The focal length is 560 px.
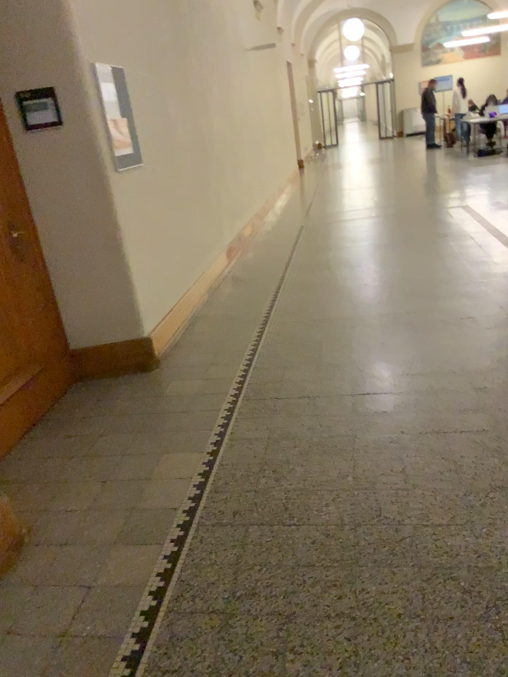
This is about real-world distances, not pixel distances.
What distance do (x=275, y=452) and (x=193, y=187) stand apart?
3118mm

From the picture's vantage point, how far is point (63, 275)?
3.43 m

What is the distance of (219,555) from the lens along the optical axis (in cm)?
196

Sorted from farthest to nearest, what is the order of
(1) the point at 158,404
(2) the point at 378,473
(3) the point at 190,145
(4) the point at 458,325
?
1. (3) the point at 190,145
2. (4) the point at 458,325
3. (1) the point at 158,404
4. (2) the point at 378,473

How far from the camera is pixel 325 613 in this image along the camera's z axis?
5.47 ft

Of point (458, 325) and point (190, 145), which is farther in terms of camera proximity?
point (190, 145)

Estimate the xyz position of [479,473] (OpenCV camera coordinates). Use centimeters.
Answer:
(88, 55, 218)

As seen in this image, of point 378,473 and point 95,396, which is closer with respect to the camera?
point 378,473

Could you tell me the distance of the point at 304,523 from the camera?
2059mm

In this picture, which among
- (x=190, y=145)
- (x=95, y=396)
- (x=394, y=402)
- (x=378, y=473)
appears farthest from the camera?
(x=190, y=145)

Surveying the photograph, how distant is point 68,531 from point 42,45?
249 centimetres

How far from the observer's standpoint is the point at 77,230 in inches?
132

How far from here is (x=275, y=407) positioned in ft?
9.59

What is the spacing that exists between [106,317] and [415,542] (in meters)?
2.36

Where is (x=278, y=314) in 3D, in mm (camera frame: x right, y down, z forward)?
(190, -124, 4246)

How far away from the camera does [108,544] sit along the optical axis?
2.09 meters

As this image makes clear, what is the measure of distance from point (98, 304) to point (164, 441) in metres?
1.17

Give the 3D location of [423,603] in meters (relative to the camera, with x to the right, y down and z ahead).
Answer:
(0.50, 0.80, 1.65)

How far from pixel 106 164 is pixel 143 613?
244 cm

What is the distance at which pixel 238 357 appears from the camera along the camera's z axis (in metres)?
3.62

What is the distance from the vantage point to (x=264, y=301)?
15.0 ft

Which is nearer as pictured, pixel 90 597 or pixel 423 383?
pixel 90 597

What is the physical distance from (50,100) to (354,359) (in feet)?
7.40
